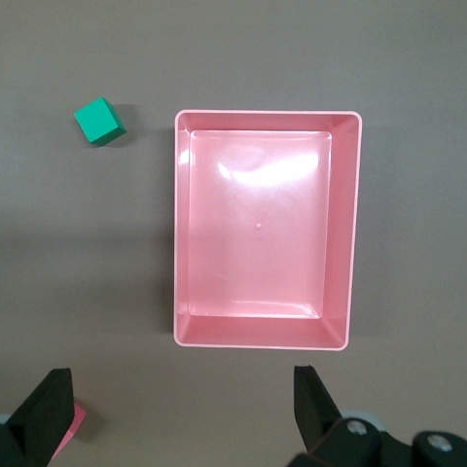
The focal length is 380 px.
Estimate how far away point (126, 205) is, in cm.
60.4
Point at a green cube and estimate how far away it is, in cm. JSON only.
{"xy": [99, 121], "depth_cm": 54.0}
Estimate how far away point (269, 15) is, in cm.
55.9
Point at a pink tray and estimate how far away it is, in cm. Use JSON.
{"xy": [268, 179], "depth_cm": 58.9}
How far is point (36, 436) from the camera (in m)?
0.118
